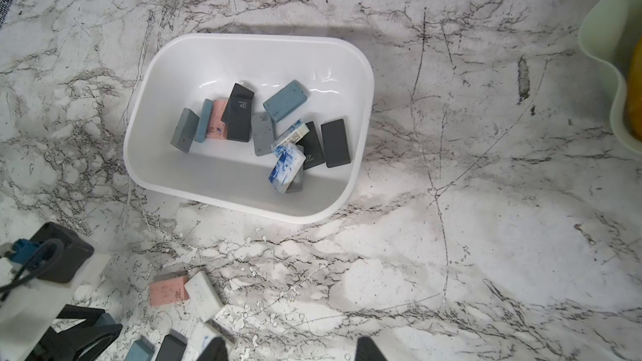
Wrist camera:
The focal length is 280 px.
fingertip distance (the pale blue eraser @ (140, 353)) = 11.5 in
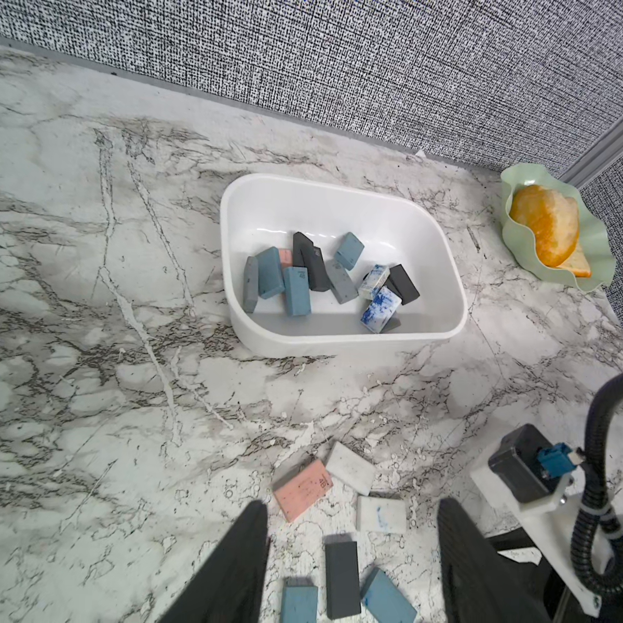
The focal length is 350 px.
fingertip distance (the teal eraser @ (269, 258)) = 10.7 in
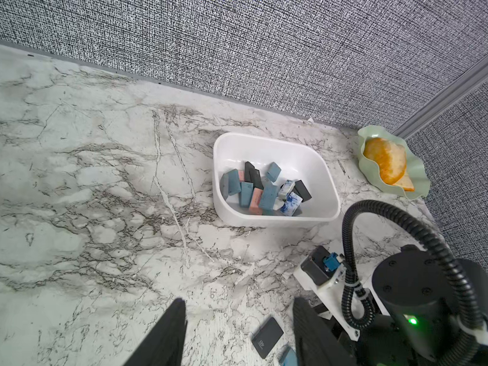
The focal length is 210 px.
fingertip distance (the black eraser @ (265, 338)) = 9.8 in
